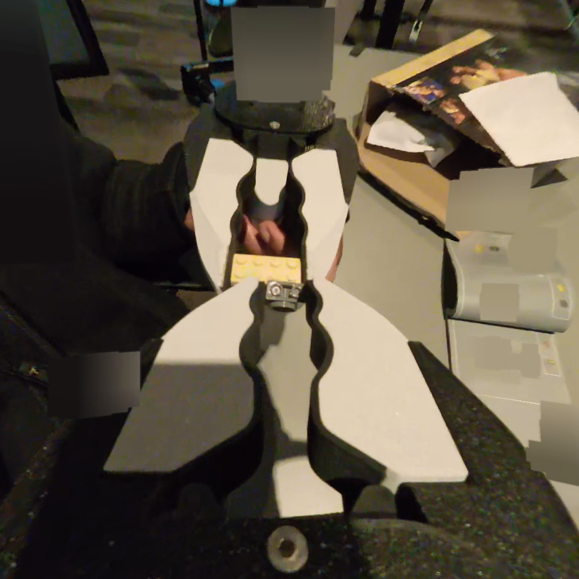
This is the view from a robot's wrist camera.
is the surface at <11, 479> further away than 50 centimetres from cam nope
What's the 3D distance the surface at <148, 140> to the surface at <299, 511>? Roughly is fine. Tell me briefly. It's about 188 centimetres.
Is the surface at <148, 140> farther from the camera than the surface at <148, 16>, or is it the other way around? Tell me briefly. The surface at <148, 16>, it's more distant.
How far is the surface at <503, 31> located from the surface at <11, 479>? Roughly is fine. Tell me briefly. Estimated: 356 centimetres.
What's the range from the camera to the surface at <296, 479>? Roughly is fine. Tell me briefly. Depth: 32 centimetres.
